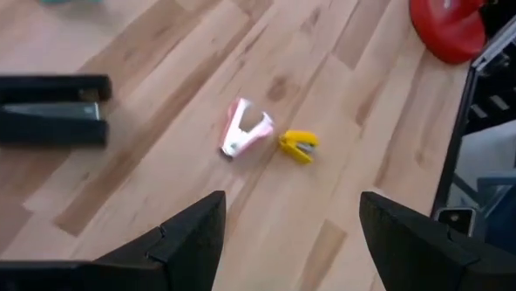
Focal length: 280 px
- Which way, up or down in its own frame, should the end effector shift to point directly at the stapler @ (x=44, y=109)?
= up
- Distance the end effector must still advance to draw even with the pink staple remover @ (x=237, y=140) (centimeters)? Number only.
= 16.2
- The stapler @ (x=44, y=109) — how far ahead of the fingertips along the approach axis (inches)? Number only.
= 4.2
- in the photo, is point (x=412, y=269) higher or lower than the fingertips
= Lower.
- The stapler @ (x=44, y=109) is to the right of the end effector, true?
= No.
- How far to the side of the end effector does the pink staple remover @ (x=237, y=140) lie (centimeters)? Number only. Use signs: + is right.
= -4.0
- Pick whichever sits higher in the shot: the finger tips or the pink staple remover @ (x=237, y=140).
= The pink staple remover @ (x=237, y=140).
